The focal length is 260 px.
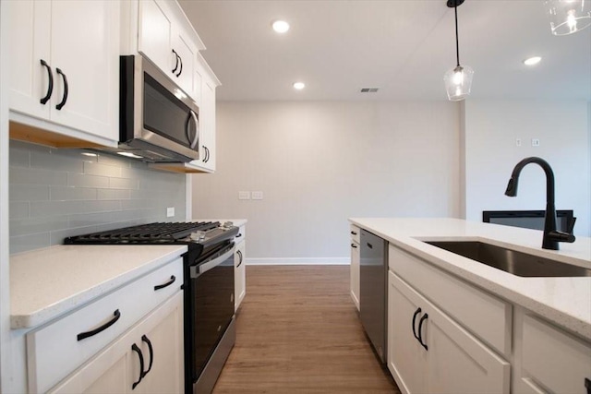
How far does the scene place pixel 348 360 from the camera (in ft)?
5.83

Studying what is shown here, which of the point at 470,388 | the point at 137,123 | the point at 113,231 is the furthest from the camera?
the point at 113,231

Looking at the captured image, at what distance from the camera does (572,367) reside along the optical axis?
0.50 m

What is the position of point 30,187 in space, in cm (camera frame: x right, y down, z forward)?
(-110, -4, 107)

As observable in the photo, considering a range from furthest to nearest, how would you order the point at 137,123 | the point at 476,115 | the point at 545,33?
the point at 476,115 > the point at 545,33 > the point at 137,123

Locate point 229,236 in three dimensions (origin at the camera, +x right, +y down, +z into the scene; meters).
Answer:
(-0.44, 0.26, 1.72)

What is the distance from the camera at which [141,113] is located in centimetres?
123

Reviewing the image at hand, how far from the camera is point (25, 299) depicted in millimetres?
584

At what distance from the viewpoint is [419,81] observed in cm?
353

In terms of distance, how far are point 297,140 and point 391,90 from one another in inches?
61.9

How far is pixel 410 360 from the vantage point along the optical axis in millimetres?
1235

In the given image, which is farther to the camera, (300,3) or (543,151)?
(543,151)

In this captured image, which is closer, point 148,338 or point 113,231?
point 148,338

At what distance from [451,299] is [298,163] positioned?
347 cm

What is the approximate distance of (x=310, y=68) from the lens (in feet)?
10.3

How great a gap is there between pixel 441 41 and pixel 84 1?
2.92 m

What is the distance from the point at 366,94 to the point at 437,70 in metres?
1.00

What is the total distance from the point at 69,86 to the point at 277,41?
6.93 feet

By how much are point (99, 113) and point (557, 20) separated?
2.39 meters

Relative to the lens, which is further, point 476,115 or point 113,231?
point 476,115

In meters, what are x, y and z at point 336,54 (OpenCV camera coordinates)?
(0.45, -1.56, 2.84)

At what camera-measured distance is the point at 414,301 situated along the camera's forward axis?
120cm

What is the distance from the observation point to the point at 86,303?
26.0 inches
